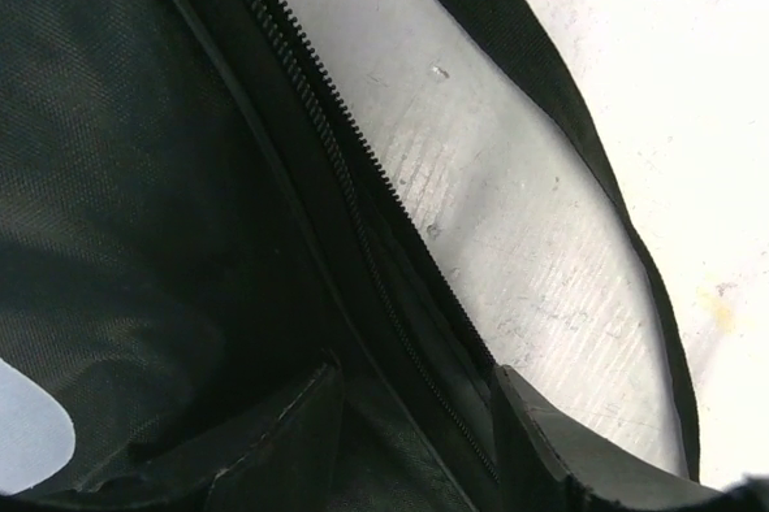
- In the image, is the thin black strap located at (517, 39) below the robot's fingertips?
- No.
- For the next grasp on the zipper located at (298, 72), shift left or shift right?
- left
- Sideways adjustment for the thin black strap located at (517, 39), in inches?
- 1.0 in right to line up with the thin black strap located at (517, 39).
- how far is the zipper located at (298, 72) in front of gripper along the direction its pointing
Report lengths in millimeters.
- Estimated 33 mm.
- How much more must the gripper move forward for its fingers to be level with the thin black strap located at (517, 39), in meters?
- Close to 0.052 m.
